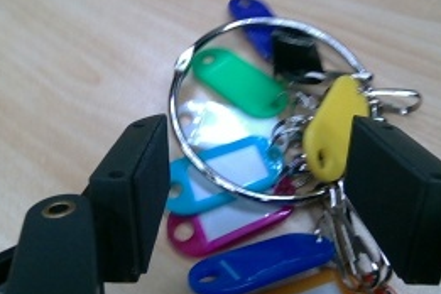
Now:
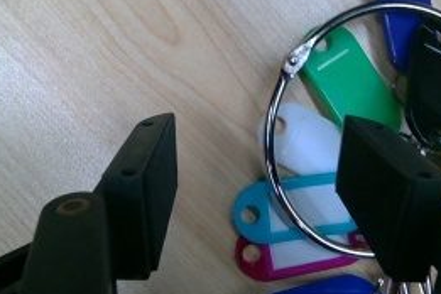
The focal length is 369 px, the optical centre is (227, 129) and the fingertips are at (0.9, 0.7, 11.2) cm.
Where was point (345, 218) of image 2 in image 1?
[262, 176]
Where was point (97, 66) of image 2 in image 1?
[34, 109]
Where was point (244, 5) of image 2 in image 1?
[147, 51]
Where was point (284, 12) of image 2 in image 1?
[177, 49]
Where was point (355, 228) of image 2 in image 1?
[275, 181]
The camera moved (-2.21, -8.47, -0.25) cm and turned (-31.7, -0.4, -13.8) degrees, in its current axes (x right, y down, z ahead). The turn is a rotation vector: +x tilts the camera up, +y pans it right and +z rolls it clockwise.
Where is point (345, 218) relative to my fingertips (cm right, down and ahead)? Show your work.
Same point in image 1: (262, 176)
Lens distortion: small
Without the rotation = (262, 176) rotated by (31.7, 0.4, 13.8) degrees = (281, -28)
Parallax in y = -28 - 218 = -246 px
Pixels from centre = -28 - 129 = -157 px
Depth = (focal length × move down - pixels from centre × move ahead) / parallax = (369 × (-8.47) - (-157) × (-0.25)) / (-246) = (-3125.43 - 39.25) / (-246) = -3164.68 / (-246) = 12.9 cm
Right of the camera = (x - centre x) × depth / focal length = (345 - 227) × 12.9 / 369 = 4.1 cm
Down from the camera = (y - centre y) × depth / focal length = (218 - 129) × 12.9 / 369 = 3.1 cm
From the fingertips = (right, down, depth) - fingertips = (4.1, 3.1, 12.9) - (0.9, 0.7, 11.2) = (3.2, 2.4, 1.7) cm
Between the fingers? no
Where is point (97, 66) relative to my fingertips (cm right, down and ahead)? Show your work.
Same point in image 1: (34, 109)
Lens distortion: small
Without the rotation = (34, 109) rotated by (31.7, 0.4, 13.8) degrees = (29, -189)
Parallax in y = -189 - 66 = -255 px
Pixels from centre = -189 - 129 = -318 px
Depth = (focal length × move down - pixels from centre × move ahead) / parallax = (369 × (-8.47) - (-318) × (-0.25)) / (-255) = (-3125.43 - 79.5) / (-255) = -3204.93 / (-255) = 12.6 cm
Right of the camera = (x - centre x) × depth / focal length = (97 - 227) × 12.6 / 369 = -4.4 cm
Down from the camera = (y - centre y) × depth / focal length = (66 - 129) × 12.6 / 369 = -2.2 cm
From the fingertips = (right, down, depth) - fingertips = (-4.4, -2.2, 12.6) - (0.9, 0.7, 11.2) = (-5.3, -2.9, 1.4) cm
Between the fingers? no
